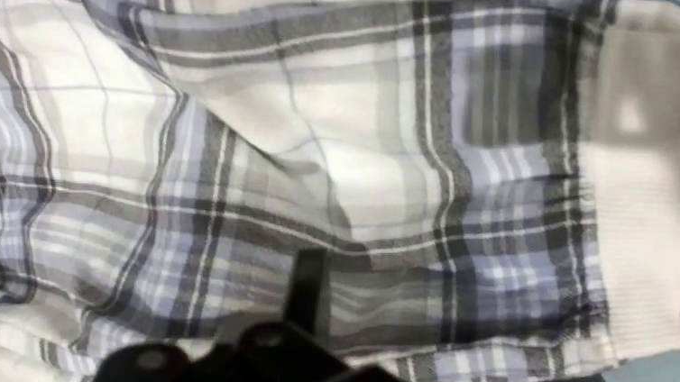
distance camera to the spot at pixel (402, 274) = 11 inches
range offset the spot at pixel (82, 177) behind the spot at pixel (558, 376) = 5 inches
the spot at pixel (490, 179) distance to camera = 10 inches
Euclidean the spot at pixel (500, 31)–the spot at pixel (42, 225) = 10 inches
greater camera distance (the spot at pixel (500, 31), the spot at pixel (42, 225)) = the spot at pixel (42, 225)
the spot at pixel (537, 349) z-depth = 9 inches
